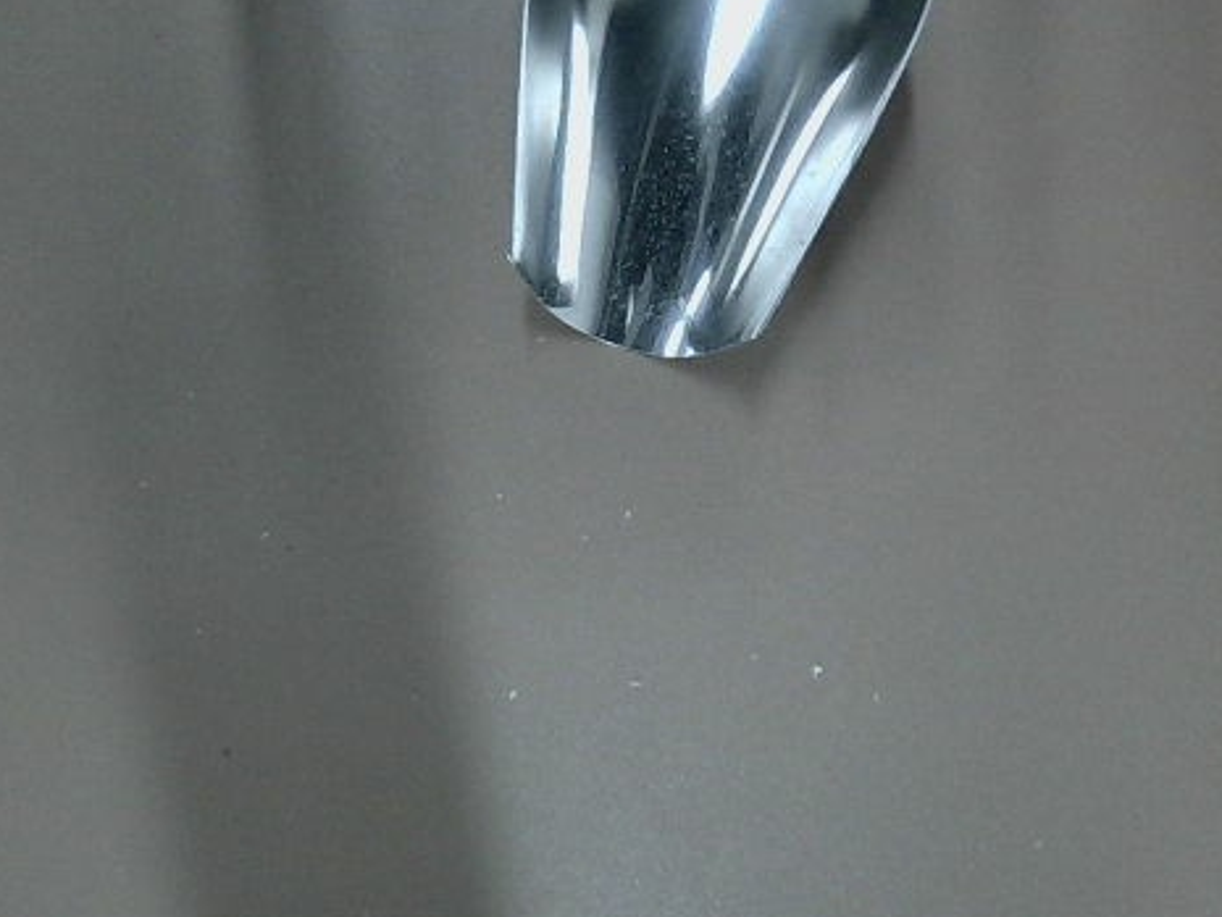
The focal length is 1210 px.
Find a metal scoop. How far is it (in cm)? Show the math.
Position in the image: (713, 103)
Endpoints: (517, 103), (882, 114)
Size in the image = √((882 − 517)² + (114 − 103)²) = 365 px
True size ≈ 9.0 cm
Depth = focal length × true size / size in the image = 1210 × 9.0 / 365 = 29.8 cm
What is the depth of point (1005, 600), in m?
0.339
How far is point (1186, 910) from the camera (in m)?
0.346
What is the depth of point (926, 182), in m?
0.329
